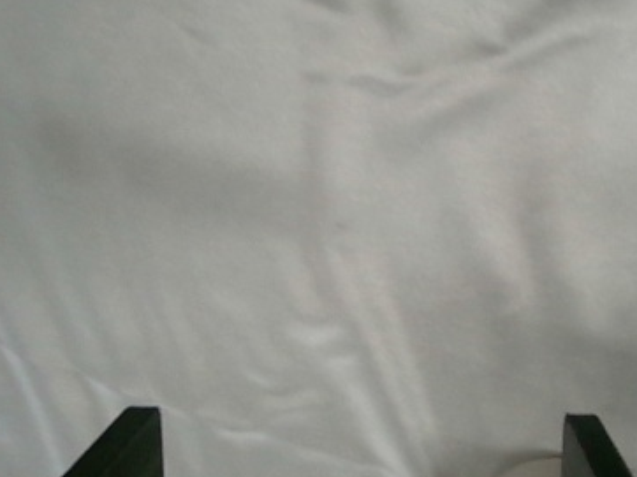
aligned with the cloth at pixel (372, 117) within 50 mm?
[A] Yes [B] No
B
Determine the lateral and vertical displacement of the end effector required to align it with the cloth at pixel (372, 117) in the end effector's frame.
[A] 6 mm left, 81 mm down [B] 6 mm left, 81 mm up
B
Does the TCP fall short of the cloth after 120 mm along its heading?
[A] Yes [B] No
A
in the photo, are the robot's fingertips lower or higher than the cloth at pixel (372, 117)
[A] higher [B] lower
B
